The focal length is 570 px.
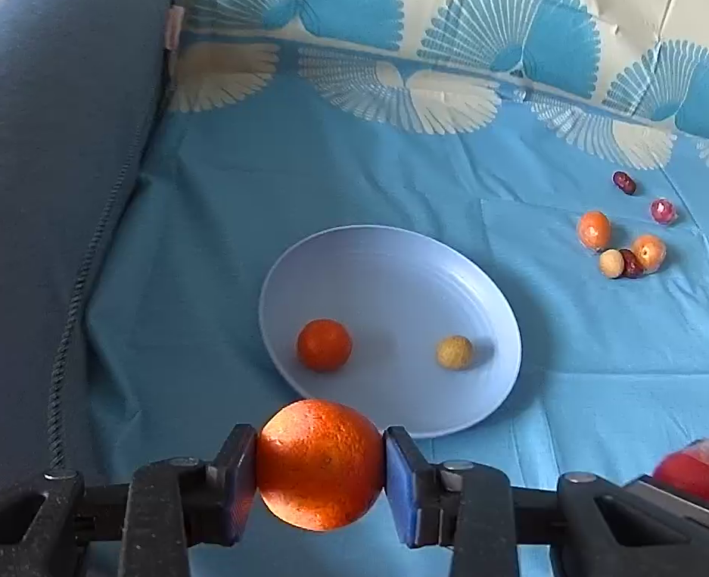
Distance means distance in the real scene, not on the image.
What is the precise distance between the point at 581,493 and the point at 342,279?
36.0cm

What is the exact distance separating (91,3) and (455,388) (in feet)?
1.547

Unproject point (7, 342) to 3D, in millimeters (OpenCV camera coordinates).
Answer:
(-176, 27, 248)

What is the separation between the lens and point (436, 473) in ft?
0.349

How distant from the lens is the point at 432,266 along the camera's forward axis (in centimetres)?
46.8

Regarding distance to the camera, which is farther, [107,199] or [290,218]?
[290,218]

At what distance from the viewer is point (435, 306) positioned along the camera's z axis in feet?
1.469

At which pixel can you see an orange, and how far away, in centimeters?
(321, 464), 12.7 centimeters

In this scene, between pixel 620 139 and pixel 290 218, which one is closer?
pixel 290 218

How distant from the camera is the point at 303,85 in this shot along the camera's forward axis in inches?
26.07

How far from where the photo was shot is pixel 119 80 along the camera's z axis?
449 millimetres

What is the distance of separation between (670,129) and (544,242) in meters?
0.441

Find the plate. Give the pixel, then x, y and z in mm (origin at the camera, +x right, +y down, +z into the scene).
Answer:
(483,328), at (102, 31, 436)

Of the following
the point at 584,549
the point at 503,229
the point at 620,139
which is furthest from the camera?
the point at 620,139

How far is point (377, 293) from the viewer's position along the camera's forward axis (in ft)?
1.464

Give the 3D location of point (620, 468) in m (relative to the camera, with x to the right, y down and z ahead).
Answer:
(0.203, 0.133, 0.376)

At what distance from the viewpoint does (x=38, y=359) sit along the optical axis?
0.275 m

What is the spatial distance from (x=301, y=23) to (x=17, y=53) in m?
0.387

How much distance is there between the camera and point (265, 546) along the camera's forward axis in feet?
0.987
